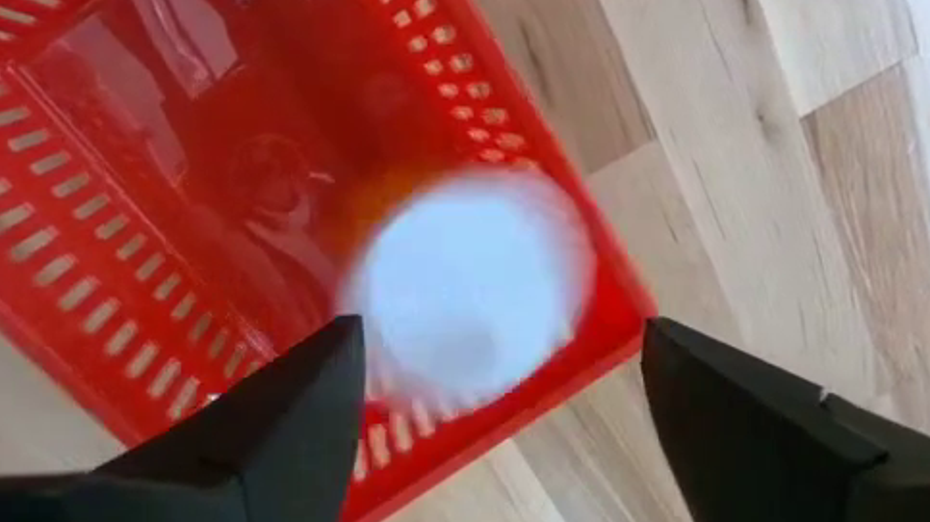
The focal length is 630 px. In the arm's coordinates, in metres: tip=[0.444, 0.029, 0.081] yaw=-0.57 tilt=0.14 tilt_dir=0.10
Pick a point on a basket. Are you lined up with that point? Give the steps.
Basket: pixel (145, 66)
Going straight down, the gripper lands at: (457, 218)
Error right in the image ≈ -0.084 m
Error up in the image ≈ 0.045 m
Image right, in the arm's axes = (cos(yaw), sin(yaw)) = (cos(-0.57), sin(-0.57)) = (0.842, -0.540)
Image up, in the arm's axes = (-sin(yaw), cos(yaw)) = (0.540, 0.842)
Move = error right * image right + error up * image up = -0.084 * (0.842, -0.540) + 0.045 * (0.540, 0.842) = (-0.046, 0.083) m
Target = tip + move = (0.444, 0.029) + (-0.046, 0.083) = (0.398, 0.112) m
Distance to move = sqrt((-0.046)^2 + 0.083^2) = 0.095 m
Lined up (within 0.02 m)? 0.095 >= 0.02, so no
